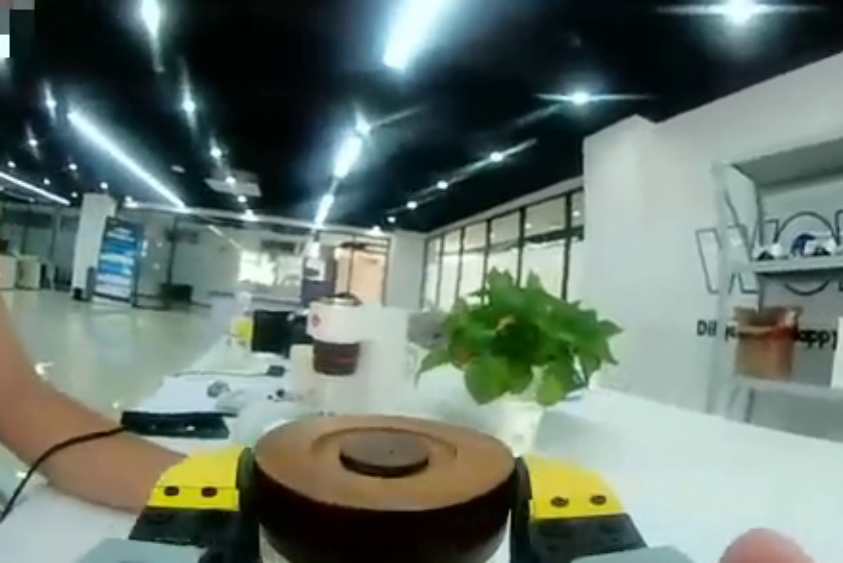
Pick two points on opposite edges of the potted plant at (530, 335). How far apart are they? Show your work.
Real size ≈ 22.5 cm
Opposite edges: (472, 399), (564, 300)
Apparent size = √((564 − 472)² + (399 − 300)²) = 135 px
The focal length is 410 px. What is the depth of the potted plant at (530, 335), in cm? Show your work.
Depth = focal length × real size ÷ apparent size = 410 × 22.5 ÷ 135 = 68.3 cm
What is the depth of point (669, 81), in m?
2.43
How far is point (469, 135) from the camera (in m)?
3.94
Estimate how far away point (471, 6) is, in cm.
222.4
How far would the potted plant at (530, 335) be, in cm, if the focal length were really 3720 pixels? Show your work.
Depth = focal length × real size ÷ apparent size = 3720 × 22.5 ÷ 135 = 620.0 cm
